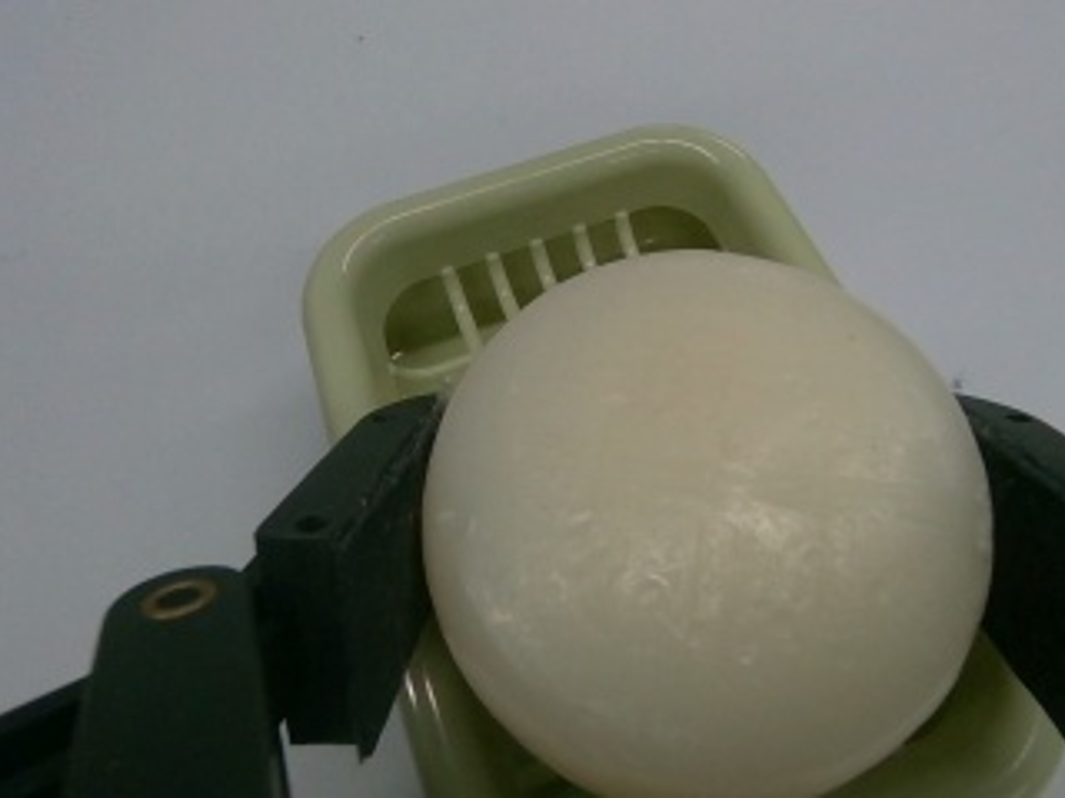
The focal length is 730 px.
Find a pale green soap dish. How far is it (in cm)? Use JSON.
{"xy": [434, 267], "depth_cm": 13.1}
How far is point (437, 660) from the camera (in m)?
0.083
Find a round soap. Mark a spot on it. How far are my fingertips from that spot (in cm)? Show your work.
Where the fingertips would meet: pixel (674, 447), depth ≈ 11.4 cm
Round soap: pixel (707, 523), depth ≈ 6.5 cm
Ahead = object depth - fingertip depth = 6.5 - 11.4 = -4.9 cm
Right of the fingertips ≈ -0.1 cm
Down from the fingertips ≈ 0.4 cm
Straight-line distance = sqrt(ahead^2 + right^2 + down^2) = sqrt((-4.9)^2 + (-0.1)^2 + 0.4^2) = 4.9 cm
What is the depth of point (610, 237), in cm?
14.0
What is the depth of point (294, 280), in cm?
15.8
